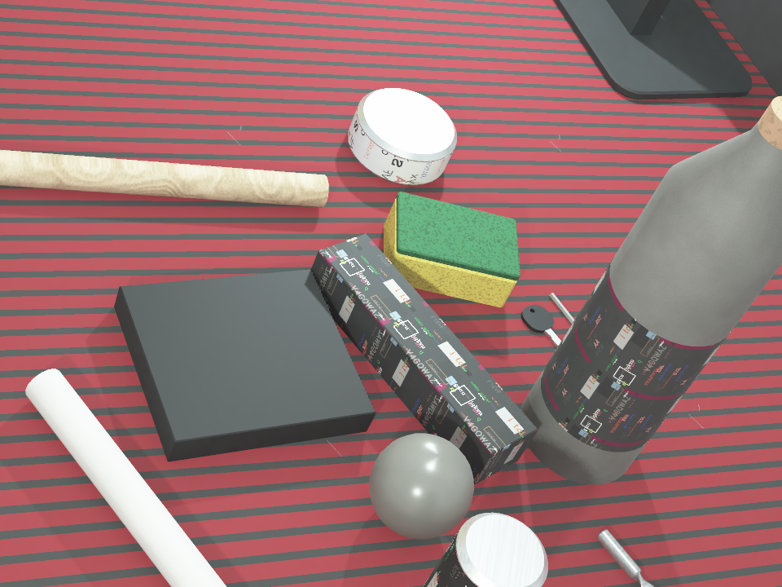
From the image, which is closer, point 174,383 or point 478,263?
point 174,383

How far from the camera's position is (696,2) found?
1.48m

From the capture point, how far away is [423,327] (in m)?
0.99

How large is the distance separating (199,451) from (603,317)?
27.0cm

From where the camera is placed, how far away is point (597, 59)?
1.34m

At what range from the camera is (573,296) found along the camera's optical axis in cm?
111.7

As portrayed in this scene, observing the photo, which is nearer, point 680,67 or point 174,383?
point 174,383

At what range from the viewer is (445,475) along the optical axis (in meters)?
0.87

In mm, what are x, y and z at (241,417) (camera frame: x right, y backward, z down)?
(-95, -906, 79)

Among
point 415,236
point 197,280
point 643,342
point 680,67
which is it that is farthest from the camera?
point 680,67

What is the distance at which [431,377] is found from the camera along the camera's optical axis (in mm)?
958

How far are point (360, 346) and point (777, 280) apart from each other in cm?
41.2

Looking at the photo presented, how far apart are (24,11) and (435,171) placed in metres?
0.35

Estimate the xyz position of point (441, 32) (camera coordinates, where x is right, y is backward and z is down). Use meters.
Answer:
(0.046, -1.299, -0.239)

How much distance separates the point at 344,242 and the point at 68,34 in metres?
0.30

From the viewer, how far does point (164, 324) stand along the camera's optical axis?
93.7 centimetres

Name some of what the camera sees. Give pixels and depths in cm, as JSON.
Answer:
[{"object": "ball", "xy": [421, 486], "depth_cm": 86.8}]

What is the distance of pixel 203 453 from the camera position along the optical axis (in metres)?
0.90
